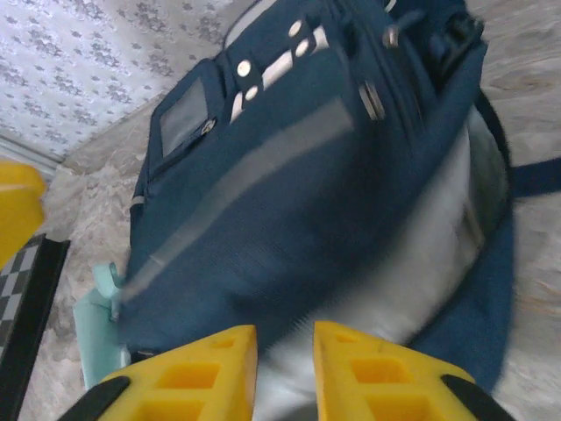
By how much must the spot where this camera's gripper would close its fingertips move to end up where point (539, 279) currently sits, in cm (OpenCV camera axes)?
(16.2, 0.8, 12.1)

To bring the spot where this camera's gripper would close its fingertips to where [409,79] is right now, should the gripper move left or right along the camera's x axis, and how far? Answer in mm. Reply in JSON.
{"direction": "right", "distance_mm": 75}

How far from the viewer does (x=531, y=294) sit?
21.4cm

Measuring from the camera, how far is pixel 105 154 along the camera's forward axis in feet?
2.148

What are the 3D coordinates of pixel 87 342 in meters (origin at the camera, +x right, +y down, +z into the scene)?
(-0.206, 0.140, 0.358)

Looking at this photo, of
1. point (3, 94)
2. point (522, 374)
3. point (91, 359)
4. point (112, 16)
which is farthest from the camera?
point (3, 94)

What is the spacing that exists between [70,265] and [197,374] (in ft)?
1.974

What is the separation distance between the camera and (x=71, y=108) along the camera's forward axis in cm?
66.3

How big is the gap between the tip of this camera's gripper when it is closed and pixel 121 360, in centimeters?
33.5

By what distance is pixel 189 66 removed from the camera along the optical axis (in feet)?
1.887

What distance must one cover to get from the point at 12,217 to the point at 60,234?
582 millimetres

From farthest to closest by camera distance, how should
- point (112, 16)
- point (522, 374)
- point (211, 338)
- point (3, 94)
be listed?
1. point (3, 94)
2. point (112, 16)
3. point (522, 374)
4. point (211, 338)

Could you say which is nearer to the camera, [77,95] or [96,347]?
[96,347]

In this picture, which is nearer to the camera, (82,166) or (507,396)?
(507,396)

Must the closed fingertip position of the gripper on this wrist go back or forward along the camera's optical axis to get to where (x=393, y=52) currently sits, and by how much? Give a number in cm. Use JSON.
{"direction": "forward", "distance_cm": 11.4}

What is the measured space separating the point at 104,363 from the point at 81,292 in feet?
0.703

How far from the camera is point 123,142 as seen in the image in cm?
63.0

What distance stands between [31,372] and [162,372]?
610mm

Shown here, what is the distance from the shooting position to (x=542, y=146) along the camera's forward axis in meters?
0.240

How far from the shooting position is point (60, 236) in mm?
633

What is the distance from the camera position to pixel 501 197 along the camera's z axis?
9.25 inches

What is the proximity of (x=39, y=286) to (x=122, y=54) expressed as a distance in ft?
1.311

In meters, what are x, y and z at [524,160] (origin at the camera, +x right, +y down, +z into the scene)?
(0.174, -0.036, 0.243)

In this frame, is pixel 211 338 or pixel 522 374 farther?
pixel 522 374

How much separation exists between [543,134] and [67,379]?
593 millimetres

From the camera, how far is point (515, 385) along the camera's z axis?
203 millimetres

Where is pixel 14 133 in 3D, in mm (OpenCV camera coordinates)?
(-577, -164, 730)
